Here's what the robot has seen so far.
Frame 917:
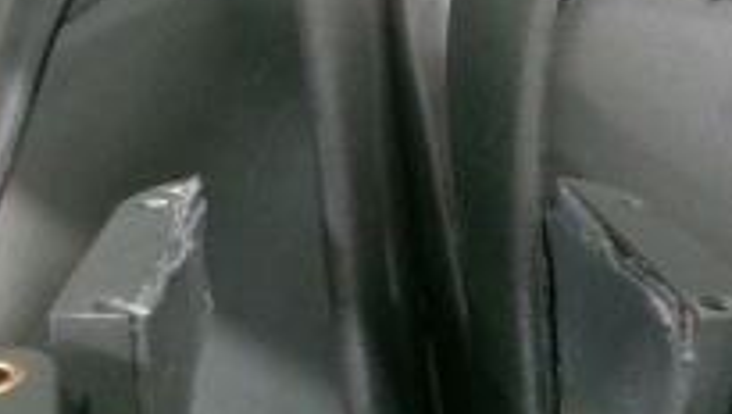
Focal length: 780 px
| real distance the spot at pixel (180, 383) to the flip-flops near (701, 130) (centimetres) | 14.2 |
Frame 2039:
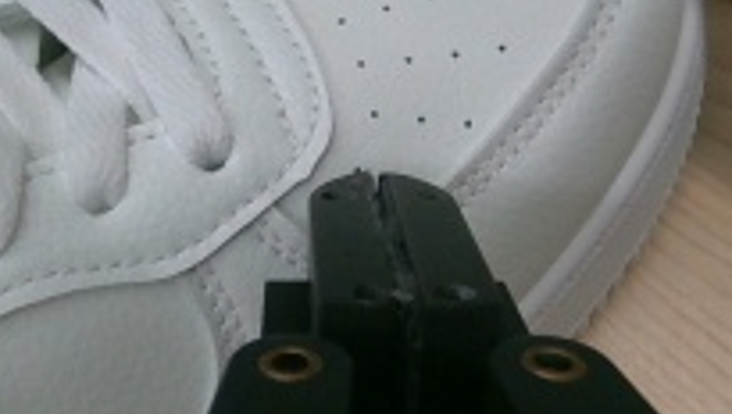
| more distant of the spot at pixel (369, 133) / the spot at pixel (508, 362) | spot at pixel (369, 133) |
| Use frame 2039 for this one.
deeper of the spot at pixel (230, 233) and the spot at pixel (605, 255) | spot at pixel (605, 255) |
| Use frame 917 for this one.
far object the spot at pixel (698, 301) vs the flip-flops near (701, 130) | flip-flops near (701, 130) |
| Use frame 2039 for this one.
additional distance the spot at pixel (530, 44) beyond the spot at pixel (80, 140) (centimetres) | 2.2 |
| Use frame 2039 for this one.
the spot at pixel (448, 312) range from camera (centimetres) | 7.7 |
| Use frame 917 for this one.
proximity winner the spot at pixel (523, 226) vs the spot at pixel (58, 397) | spot at pixel (58, 397) |
